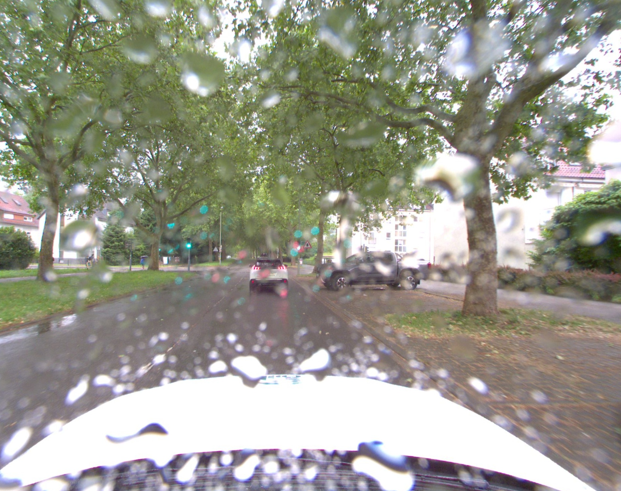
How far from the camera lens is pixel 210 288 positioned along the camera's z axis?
15.1 m

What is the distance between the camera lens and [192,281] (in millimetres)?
19647

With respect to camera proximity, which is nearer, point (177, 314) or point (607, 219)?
point (177, 314)

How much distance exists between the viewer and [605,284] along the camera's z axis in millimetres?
11949

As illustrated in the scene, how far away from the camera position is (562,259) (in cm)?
1775

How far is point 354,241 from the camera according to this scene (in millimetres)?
53738

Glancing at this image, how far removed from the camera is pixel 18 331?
610cm

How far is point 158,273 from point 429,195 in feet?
64.2

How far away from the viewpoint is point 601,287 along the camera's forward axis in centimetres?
1202

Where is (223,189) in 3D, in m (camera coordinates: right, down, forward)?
(-7.53, -4.68, 26.74)

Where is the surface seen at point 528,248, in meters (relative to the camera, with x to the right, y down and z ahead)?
(14.12, 0.24, 23.31)

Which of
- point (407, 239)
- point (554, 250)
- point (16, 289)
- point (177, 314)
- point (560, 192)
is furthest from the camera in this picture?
point (407, 239)

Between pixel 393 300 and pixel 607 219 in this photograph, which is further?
pixel 607 219

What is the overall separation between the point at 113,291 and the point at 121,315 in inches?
192

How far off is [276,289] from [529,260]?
60.0 feet

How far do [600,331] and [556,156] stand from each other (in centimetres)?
548

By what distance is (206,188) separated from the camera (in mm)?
32858

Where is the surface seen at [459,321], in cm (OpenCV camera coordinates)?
(305, 157, 717)

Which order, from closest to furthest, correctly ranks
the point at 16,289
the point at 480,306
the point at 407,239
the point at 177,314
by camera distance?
the point at 480,306
the point at 177,314
the point at 16,289
the point at 407,239

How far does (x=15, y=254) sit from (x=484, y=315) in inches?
1378

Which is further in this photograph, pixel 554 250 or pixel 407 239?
pixel 407 239

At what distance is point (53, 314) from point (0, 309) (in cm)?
124

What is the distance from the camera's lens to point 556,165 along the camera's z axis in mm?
10926
